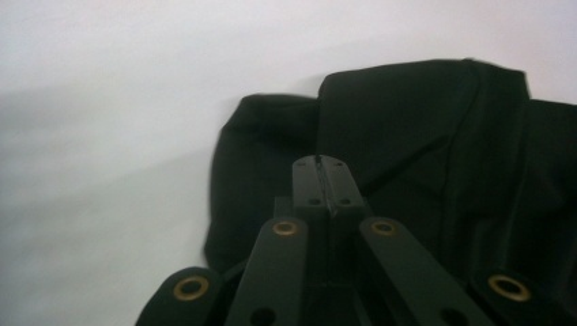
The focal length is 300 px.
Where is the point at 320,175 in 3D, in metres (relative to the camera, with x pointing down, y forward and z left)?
(0.004, 0.103, -0.011)

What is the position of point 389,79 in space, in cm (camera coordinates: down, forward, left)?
(-6.1, 21.2, -7.3)

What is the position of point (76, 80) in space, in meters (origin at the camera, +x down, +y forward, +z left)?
(-0.043, 0.153, 0.110)

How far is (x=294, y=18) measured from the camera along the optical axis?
21.4 cm

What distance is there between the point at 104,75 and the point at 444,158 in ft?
0.69

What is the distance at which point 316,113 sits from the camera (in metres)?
0.18

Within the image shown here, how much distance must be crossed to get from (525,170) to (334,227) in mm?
200

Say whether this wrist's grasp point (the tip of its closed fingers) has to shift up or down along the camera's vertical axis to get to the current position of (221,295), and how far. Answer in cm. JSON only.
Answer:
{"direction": "down", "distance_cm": 1.9}

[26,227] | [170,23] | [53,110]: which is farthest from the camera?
[170,23]

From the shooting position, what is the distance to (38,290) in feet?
0.38

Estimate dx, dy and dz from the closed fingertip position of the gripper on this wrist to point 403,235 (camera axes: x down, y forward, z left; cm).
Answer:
(1.0, -4.2, -1.8)

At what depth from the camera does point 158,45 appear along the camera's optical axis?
174mm

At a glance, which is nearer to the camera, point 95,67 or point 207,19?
point 95,67

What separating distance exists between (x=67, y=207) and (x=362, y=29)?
0.733ft

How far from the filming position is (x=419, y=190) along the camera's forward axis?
0.18 m

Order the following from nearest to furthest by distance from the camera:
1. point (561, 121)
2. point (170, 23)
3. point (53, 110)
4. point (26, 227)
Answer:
point (26, 227), point (53, 110), point (170, 23), point (561, 121)

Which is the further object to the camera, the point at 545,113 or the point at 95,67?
the point at 545,113

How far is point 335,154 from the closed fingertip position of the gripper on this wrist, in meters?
0.07

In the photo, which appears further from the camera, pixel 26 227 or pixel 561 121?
pixel 561 121

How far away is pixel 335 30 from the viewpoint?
0.725 feet

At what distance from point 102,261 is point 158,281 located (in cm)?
2.5

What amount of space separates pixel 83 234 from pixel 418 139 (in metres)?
0.19

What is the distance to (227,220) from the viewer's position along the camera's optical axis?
13.5 centimetres

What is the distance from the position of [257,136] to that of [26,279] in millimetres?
118

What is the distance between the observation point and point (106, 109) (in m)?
0.15

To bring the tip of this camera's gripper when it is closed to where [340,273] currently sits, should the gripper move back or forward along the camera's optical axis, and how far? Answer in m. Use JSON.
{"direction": "back", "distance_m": 0.030}

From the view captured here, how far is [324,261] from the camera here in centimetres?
8.4
